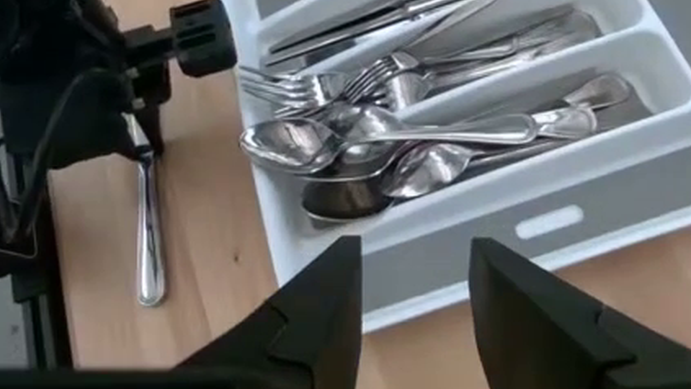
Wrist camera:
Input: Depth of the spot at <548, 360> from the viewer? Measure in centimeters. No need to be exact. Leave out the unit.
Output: 7
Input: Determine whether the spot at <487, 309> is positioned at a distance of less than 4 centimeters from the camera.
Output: No.
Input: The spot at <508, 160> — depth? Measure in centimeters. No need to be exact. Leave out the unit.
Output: 33
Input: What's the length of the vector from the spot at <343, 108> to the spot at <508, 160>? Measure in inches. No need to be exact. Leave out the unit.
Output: 4
